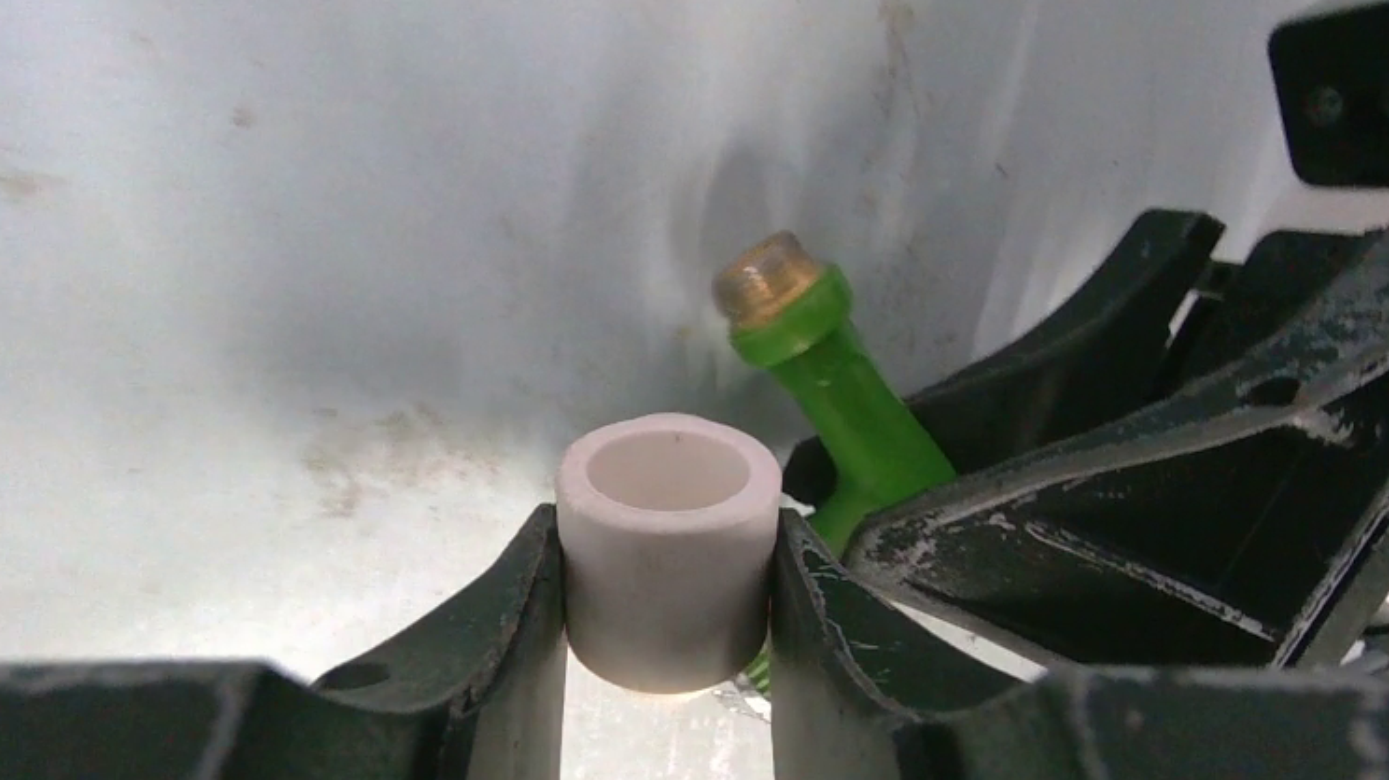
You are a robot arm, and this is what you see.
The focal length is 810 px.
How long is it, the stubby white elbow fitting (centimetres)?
Around 4 centimeters
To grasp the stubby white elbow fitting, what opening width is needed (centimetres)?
Around 3 centimeters
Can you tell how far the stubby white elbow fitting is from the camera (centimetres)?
Around 13 centimeters
